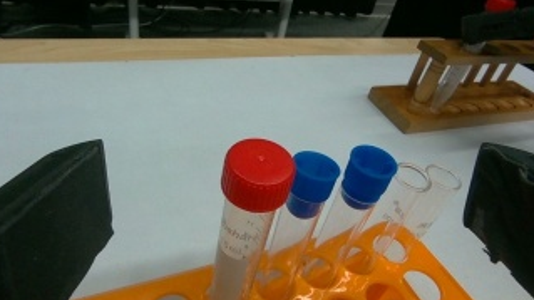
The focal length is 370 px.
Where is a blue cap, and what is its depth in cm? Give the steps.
Pixel: (372, 166)
Opposite edges: (359, 209), (377, 148)
Apparent size = √((377 − 359)² + (209 − 148)²) = 64 px
Real size ≈ 2.3 cm
Depth = focal length × real size ÷ apparent size = 370 × 2.3 ÷ 64 = 13.3 cm
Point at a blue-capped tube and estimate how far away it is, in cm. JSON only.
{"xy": [318, 170], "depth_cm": 12.1}
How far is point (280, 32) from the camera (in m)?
1.929
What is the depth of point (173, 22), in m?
2.012
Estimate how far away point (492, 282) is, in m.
0.238
